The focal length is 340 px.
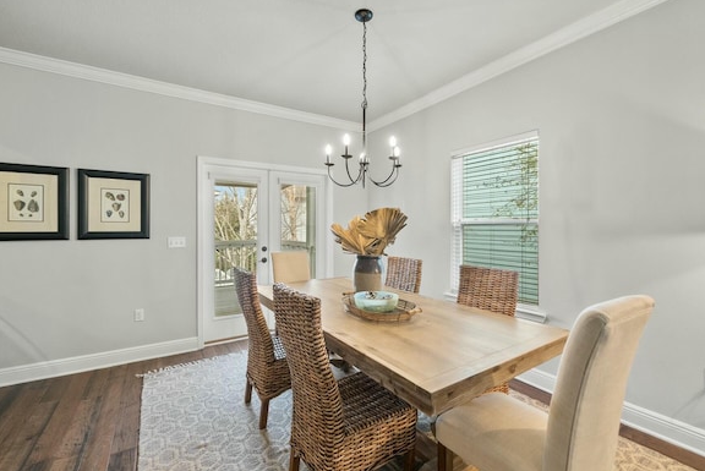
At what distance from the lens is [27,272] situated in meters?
3.00

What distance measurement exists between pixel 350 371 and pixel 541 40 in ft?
10.3

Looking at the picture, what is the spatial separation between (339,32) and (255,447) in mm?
2852

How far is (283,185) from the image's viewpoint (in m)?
4.25

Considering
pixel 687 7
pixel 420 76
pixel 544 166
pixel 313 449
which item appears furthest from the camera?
pixel 420 76

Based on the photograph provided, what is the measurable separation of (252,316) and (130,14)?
7.24 feet

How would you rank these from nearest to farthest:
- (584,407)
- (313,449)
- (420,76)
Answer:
(584,407) < (313,449) < (420,76)

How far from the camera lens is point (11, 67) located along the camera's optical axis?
2894 millimetres

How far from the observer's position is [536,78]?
8.76 feet

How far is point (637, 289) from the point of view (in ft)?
7.07

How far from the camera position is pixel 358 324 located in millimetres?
1814

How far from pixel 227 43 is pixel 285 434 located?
2879 mm

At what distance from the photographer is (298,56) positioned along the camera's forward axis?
288 cm

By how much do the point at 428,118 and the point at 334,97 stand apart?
1.08 m

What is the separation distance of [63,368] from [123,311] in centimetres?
62

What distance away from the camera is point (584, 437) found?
1.08m

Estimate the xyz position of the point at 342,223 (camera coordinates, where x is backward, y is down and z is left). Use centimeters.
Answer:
(-464, -17, 13)

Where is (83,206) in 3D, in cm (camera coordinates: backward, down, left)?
(-316, -27, 243)

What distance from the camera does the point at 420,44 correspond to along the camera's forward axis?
104 inches

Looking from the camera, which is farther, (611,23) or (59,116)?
(59,116)

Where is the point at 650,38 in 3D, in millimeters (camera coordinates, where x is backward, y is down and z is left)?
(-2041, -1249, -1889)

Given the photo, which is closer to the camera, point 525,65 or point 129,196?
point 525,65

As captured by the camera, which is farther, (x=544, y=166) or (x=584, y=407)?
(x=544, y=166)
